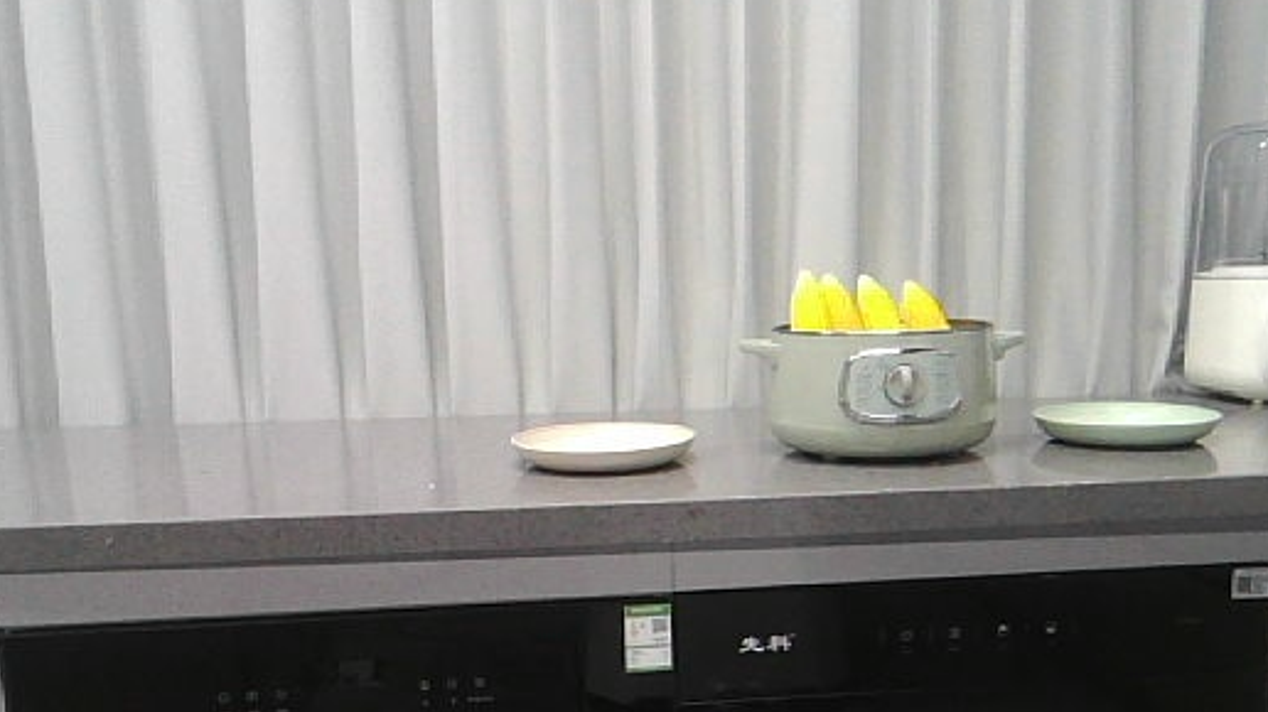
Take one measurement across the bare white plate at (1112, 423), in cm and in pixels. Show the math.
Real size ≈ 18.0 cm
Edges: (1038, 423), (1217, 423)
Apparent size = 1217 − 1038 = 179 px
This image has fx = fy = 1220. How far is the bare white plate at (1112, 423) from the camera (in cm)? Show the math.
Depth = focal length × real size ÷ apparent size = 1220 × 18.0 ÷ 179 = 122.7 cm
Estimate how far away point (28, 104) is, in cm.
161.1
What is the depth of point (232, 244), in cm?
162.9
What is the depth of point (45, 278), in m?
1.665
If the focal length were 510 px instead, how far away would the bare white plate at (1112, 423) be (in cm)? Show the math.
Depth = focal length × real size ÷ apparent size = 510 × 18.0 ÷ 179 = 51.3 cm
